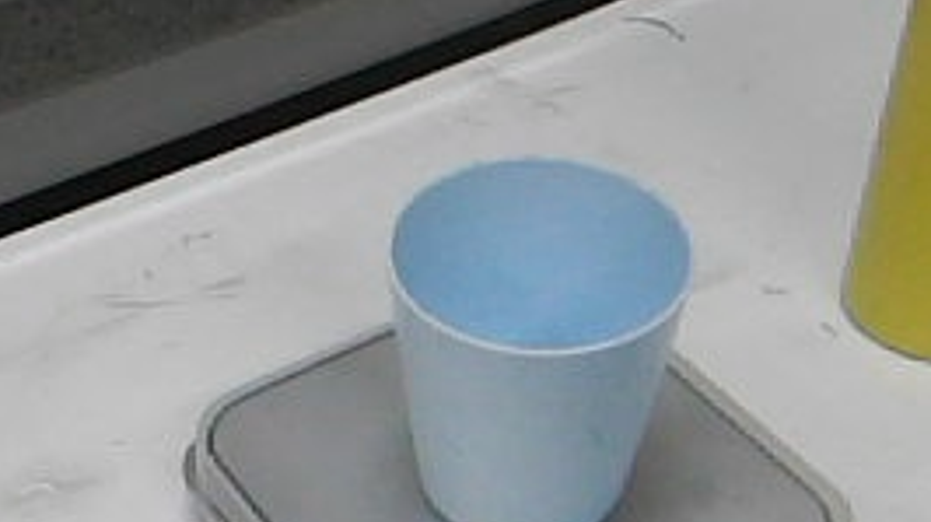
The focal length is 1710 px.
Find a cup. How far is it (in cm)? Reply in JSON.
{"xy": [537, 268], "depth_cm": 46.0}
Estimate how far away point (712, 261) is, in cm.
60.4
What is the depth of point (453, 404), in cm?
42.4
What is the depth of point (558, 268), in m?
0.459
